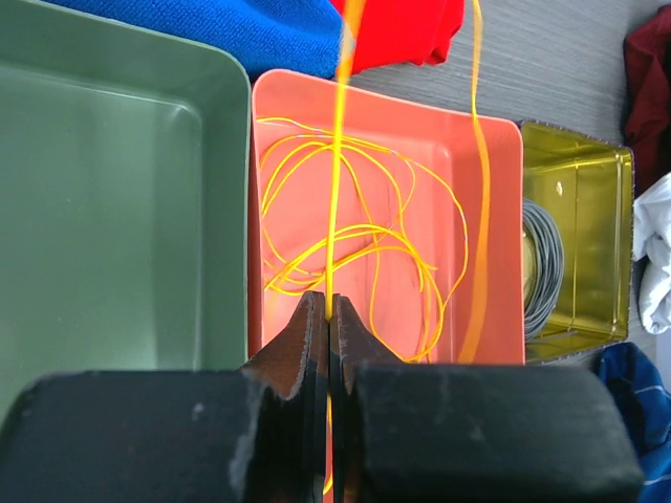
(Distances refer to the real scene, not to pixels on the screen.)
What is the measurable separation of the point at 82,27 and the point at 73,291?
10.7 centimetres

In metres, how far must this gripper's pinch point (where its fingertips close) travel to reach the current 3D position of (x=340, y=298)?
0.01

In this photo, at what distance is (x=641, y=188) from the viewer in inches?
17.94

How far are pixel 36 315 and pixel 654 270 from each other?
56.9 cm

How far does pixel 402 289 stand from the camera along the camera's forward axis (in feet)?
0.93

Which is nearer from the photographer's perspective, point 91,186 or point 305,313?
point 305,313

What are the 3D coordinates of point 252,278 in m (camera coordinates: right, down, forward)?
(-0.036, 0.010, 0.174)

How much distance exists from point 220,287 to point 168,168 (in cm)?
6.5

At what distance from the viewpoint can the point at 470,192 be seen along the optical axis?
11.55 inches

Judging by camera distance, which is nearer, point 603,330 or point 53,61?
point 53,61

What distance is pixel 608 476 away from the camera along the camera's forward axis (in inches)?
1.16

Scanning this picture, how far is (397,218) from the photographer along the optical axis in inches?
11.04

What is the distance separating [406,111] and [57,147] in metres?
0.17

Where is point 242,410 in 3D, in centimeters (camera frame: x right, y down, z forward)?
(-0.7, 1.2, 3.3)

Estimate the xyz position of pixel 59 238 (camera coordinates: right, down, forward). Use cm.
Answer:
(-12.0, -0.7, 17.7)

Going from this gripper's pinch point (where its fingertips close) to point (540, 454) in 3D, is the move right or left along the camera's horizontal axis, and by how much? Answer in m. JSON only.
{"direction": "right", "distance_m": 0.018}

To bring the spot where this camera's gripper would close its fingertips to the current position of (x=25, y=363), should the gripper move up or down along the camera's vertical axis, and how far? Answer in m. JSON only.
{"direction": "down", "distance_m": 0.028}

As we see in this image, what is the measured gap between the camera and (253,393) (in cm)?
3.4

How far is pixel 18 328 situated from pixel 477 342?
0.863 feet

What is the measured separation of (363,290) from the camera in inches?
10.47

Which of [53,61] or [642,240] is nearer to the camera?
[53,61]

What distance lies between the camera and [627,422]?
15.33 inches

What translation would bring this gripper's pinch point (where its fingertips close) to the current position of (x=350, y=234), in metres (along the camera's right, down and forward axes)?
(0.012, -0.030, 0.110)

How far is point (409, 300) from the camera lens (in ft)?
0.94

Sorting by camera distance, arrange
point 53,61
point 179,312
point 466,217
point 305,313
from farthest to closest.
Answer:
1. point 466,217
2. point 179,312
3. point 53,61
4. point 305,313

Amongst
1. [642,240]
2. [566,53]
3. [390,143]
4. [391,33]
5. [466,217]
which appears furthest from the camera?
[642,240]

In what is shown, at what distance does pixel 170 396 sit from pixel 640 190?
0.56m
